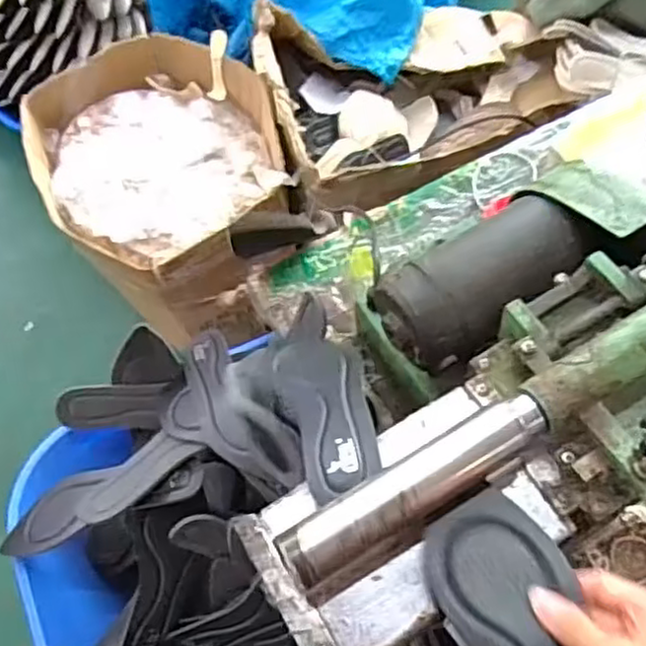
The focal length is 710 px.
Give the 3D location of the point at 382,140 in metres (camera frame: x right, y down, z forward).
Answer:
(0.104, -0.316, 1.278)

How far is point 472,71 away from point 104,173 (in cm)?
73.4

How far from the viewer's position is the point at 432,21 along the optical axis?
1505 mm

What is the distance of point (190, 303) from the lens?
3.916 ft

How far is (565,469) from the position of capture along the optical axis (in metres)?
0.46

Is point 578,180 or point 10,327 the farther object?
point 10,327

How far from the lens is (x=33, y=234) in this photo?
1644mm

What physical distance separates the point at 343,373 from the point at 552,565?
0.22 metres

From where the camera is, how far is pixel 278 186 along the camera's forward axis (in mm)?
1165

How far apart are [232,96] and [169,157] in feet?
0.68

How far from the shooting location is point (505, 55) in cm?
143.2

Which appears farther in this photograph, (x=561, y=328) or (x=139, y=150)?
(x=139, y=150)

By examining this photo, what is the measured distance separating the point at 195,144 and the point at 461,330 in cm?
85.7

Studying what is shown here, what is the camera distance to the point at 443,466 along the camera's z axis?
42.1cm

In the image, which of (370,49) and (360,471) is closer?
(360,471)

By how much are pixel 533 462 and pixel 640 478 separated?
0.224 feet

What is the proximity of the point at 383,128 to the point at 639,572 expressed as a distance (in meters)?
0.92

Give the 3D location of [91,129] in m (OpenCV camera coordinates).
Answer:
(-0.411, -0.339, 1.296)

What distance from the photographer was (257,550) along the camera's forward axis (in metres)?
0.45

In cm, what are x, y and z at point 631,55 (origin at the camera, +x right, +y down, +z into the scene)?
(51.1, -43.9, 122.0)

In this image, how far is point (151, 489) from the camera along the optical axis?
693mm

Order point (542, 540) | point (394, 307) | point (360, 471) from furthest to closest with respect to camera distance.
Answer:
point (394, 307) > point (360, 471) > point (542, 540)

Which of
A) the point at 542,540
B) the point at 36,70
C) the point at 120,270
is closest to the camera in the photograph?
the point at 542,540
